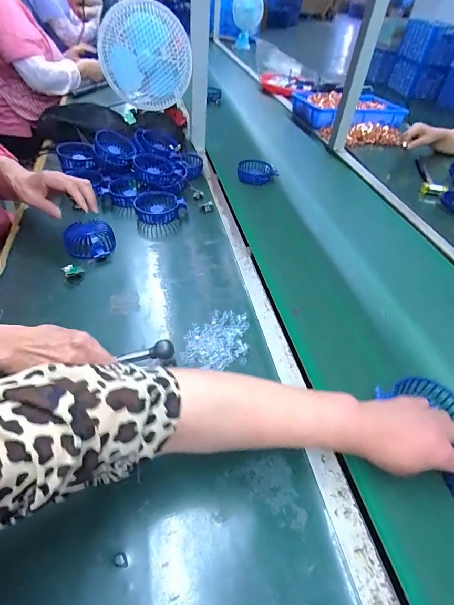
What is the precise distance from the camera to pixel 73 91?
1.164 metres

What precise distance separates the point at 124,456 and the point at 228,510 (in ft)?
0.495

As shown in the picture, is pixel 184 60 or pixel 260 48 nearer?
pixel 184 60

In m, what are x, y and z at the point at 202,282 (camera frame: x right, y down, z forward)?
(-0.042, -0.035, 0.597)

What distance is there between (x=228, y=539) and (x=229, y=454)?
0.081 meters

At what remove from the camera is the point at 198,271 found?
2.013ft

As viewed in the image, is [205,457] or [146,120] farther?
[146,120]

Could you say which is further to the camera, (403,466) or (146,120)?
(146,120)

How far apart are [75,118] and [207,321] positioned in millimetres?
759

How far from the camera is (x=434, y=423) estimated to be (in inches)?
14.22

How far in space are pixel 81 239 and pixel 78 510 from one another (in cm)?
42.9

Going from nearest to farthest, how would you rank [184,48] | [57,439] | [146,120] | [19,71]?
[57,439]
[184,48]
[146,120]
[19,71]

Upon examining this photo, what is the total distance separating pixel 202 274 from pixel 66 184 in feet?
0.883

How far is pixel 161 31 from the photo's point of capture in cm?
76.0

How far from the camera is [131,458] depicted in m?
0.273

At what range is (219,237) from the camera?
67.1 centimetres

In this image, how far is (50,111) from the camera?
94.3 centimetres

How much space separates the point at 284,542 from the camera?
0.335 metres

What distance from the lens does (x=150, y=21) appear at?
2.438 feet

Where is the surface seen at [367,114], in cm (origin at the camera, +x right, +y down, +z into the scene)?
(46.0, -61.5, 112.6)

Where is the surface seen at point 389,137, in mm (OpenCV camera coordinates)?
(519, -526, 1099)

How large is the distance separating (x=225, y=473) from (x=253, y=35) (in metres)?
2.533

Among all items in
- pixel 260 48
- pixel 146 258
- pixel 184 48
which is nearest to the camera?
pixel 146 258
